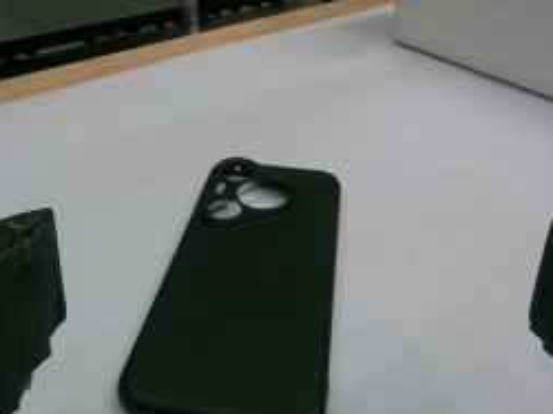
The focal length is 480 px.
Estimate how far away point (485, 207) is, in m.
0.28
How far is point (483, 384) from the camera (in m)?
0.19
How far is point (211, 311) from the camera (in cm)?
20.4
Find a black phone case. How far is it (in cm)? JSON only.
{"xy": [224, 373], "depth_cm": 18.1}
